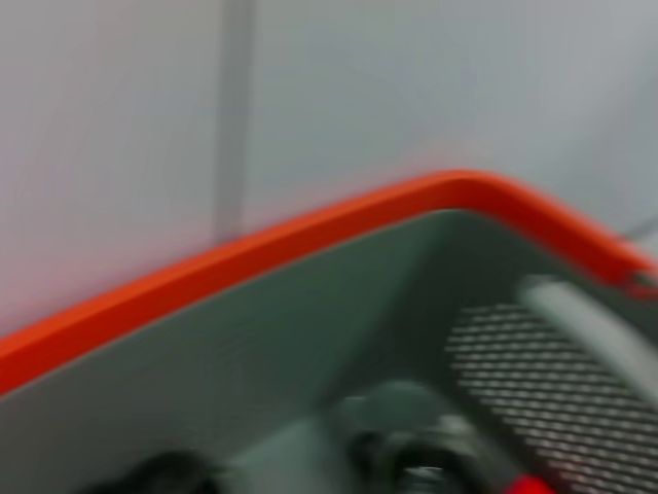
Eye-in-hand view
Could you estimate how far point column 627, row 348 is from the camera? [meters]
0.361 meters
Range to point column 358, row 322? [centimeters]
42.8 centimeters
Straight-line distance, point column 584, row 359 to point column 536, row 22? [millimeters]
195 millimeters
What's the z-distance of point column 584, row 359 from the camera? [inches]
14.7 inches
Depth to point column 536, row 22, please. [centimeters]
34.2 centimeters
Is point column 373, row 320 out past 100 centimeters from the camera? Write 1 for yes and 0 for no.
0
